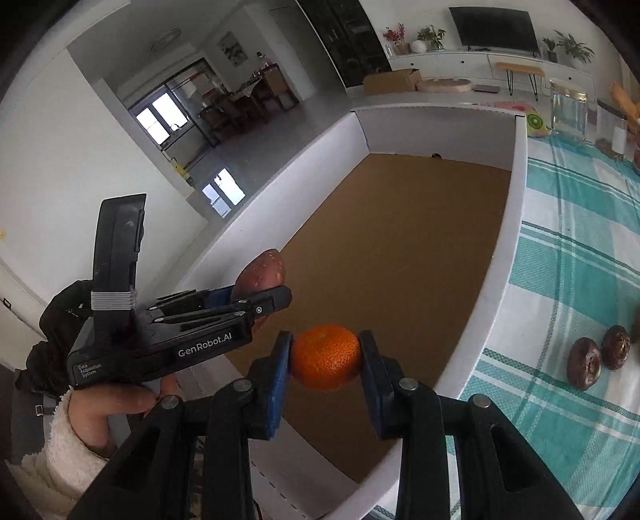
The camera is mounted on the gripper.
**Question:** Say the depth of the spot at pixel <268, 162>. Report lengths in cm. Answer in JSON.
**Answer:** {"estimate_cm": 225.8}

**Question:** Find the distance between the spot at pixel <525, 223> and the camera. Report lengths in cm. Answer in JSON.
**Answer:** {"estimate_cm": 22.4}

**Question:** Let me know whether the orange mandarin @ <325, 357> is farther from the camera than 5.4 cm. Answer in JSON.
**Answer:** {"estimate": true}

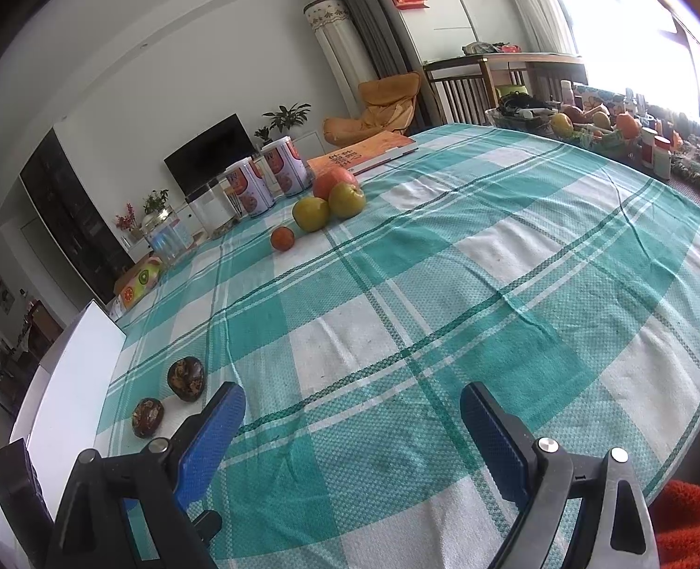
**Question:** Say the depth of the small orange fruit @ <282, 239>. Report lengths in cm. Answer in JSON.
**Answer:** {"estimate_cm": 36.8}

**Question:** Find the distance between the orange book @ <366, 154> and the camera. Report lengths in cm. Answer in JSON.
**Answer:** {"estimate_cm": 52.3}

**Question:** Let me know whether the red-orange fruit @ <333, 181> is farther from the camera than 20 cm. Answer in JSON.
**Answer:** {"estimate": true}

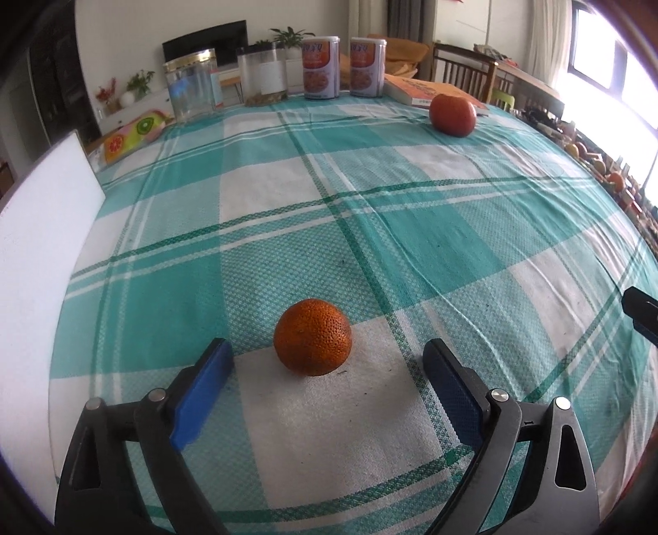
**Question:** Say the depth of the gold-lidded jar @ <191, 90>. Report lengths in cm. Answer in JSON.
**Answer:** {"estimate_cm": 28.9}

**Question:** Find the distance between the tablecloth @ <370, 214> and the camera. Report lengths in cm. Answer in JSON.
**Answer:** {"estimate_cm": 16.9}

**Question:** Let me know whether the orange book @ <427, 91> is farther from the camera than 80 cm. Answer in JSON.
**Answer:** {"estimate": false}

